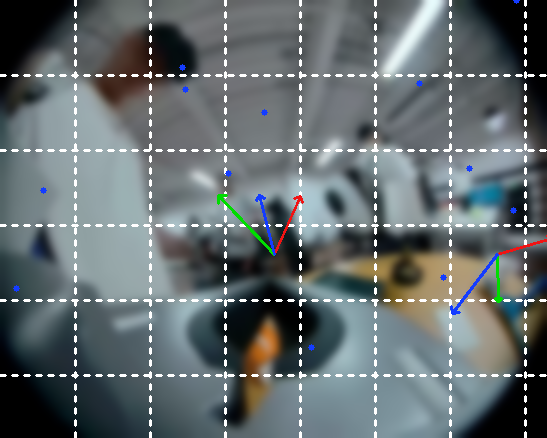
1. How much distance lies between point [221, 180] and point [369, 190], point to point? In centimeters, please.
approx. 159.3 cm
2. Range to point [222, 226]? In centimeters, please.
approx. 29.5 cm
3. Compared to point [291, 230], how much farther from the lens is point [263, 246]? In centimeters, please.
approx. 165.8 cm
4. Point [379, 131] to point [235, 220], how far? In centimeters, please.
approx. 177.3 cm
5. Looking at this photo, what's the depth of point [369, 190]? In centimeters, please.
approx. 52.7 cm
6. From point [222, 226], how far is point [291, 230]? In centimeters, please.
approx. 78.0 cm
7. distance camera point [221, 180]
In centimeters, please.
approx. 158.9 cm
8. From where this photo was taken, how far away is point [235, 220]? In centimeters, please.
approx. 162.1 cm
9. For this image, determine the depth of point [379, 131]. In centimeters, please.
approx. 77.2 cm
